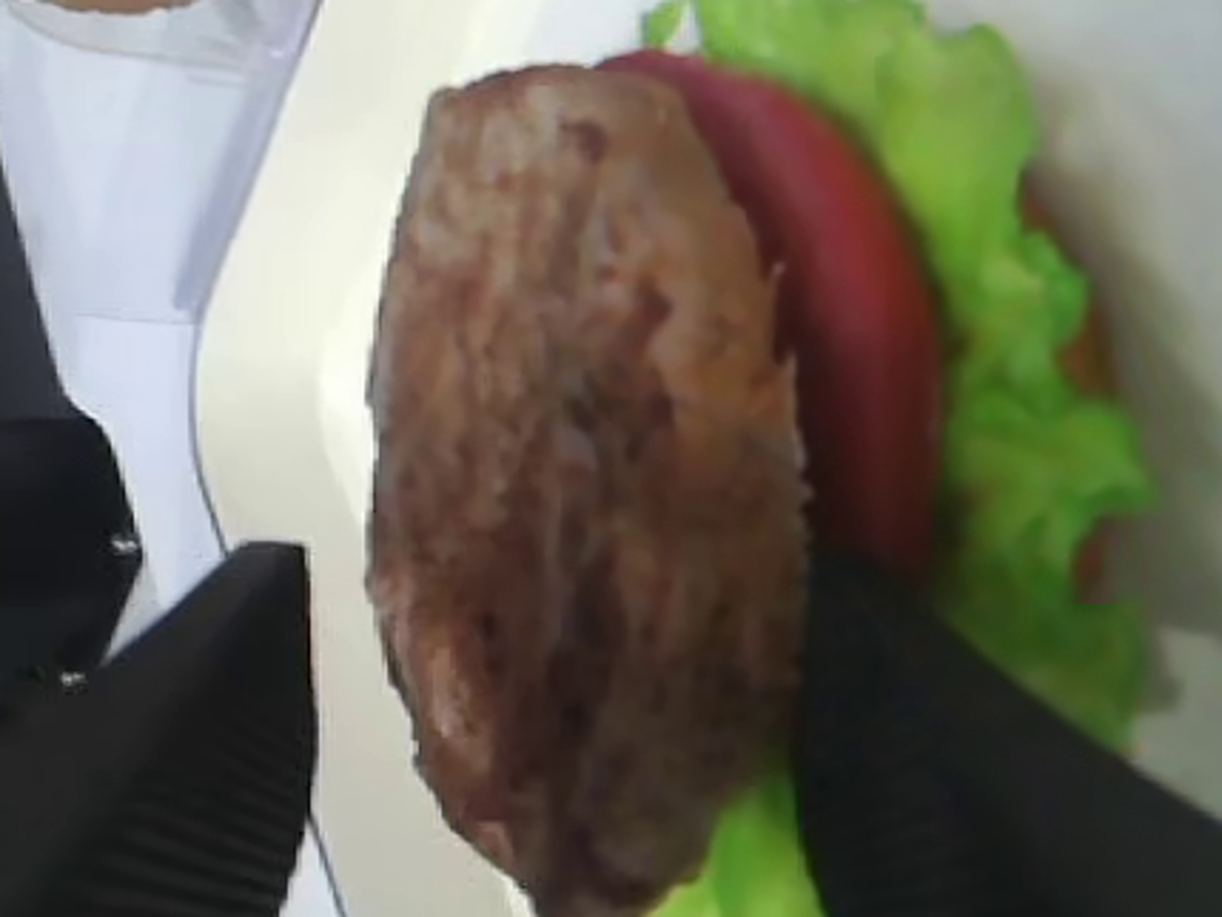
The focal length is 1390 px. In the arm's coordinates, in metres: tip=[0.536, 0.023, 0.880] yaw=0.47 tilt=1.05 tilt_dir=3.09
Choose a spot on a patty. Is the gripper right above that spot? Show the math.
Patty: at (582, 636)
Going straight down, the gripper lands at: (605, 614)
Gap right in the picture: about -0.003 m
Gap up in the picture: about -0.002 m
Picture right, in the arm's axes = (cos(yaw), sin(yaw)) = (cos(0.47), sin(0.47)) = (0.892, 0.453)
Picture up, in the arm's axes = (-sin(yaw), cos(yaw)) = (-0.453, 0.892)
Move = gap right * picture right + gap up * picture up = -0.003 * (0.892, 0.453) + (-0.002) * (-0.453, 0.892) = (-0.002, -0.003) m
Target = tip + move = (0.536, 0.023) + (-0.002, -0.003) = (0.534, 0.020) m
Distance to move = sqrt((-0.002)^2 + (-0.003)^2) = 0.004 m
Lined up (within 0.02 m)? 0.004 < 0.02, so yes
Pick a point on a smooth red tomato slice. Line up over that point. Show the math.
Smooth red tomato slice: at (853, 334)
Going straight down, the gripper lands at: (605, 614)
Gap right in the picture: about 0.009 m
Gap up in the picture: about 0.026 m
Picture right, in the arm's axes = (cos(yaw), sin(yaw)) = (cos(0.47), sin(0.47)) = (0.892, 0.453)
Picture up, in the arm's axes = (-sin(yaw), cos(yaw)) = (-0.453, 0.892)
Move = gap right * picture right + gap up * picture up = 0.009 * (0.892, 0.453) + 0.026 * (-0.453, 0.892) = (-0.004, 0.027) m
Target = tip + move = (0.536, 0.023) + (-0.004, 0.027) = (0.532, 0.050) m
Distance to move = sqrt((-0.004)^2 + 0.027^2) = 0.027 m
Lined up to begin with (within 0.02 m)? 0.027 >= 0.02, so no
